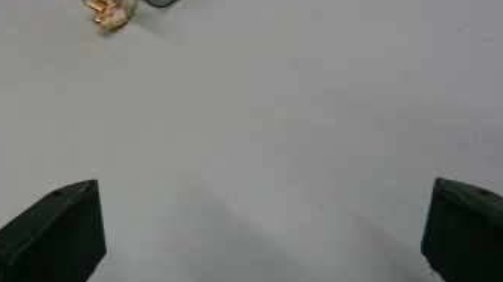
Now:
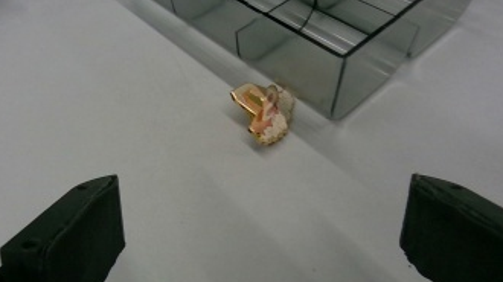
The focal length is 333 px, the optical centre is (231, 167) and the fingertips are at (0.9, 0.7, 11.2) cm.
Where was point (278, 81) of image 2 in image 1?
out of view
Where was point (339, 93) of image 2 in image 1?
out of view
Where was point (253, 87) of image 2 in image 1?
out of view
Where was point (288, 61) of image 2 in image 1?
out of view
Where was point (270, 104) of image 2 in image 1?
[114, 4]
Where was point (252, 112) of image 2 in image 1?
[97, 9]
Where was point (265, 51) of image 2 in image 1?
out of view
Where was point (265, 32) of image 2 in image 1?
out of view
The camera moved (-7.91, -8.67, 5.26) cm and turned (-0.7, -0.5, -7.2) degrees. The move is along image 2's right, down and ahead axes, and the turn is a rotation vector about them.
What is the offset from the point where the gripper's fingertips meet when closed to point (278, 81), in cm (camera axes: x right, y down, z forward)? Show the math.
Match in image 1: out of view, so can't triangulate
Estimated depth ≈ 16.6 cm
Right of the camera = (x − centre x) × depth ÷ focal length = (278 − 231) × 16.6 ÷ 333 = 2.3 cm
Down from the camera = (y − centre y) × depth ÷ focal length = (81 − 167) × 16.6 ÷ 333 = -4.3 cm
Offset = (right, down, depth) − fingertips = (2.3, -4.3, 16.6) − (0.9, 0.7, 11.2) = (1.4, -5.0, 5.4) cm
Between the fingers? no
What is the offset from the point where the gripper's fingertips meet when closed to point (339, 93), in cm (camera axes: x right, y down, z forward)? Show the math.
Match in image 1: out of view, so can't triangulate
Estimated depth ≈ 13.7 cm
Right of the camera = (x − centre x) × depth ÷ focal length = (339 − 231) × 13.7 ÷ 333 = 4.4 cm
Down from the camera = (y − centre y) × depth ÷ focal length = (93 − 167) × 13.7 ÷ 333 = -3.0 cm
Offset = (right, down, depth) − fingertips = (4.4, -3.0, 13.7) − (0.9, 0.7, 11.2) = (3.5, -3.7, 2.5) cm
Between the fingers? no
